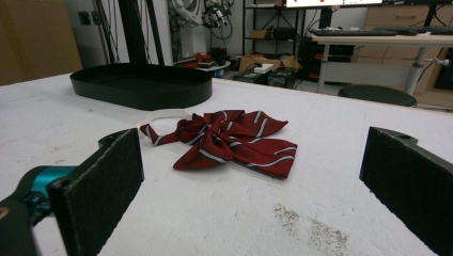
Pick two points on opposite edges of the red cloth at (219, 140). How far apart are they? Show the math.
True size ≈ 16.0 cm
Opposite edges: (147, 135), (296, 146)
Apparent size = √((296 - 147)² + (146 - 135)²) = 149 px
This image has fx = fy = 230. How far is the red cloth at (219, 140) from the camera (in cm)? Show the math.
Depth = focal length × true size / apparent size = 230 × 16.0 / 149 = 24.7 cm
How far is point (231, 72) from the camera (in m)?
3.36
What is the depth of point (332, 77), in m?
1.75
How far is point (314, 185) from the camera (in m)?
0.20
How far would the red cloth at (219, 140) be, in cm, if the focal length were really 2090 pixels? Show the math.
Depth = focal length × true size / apparent size = 2090 × 16.0 / 149 = 224.4 cm
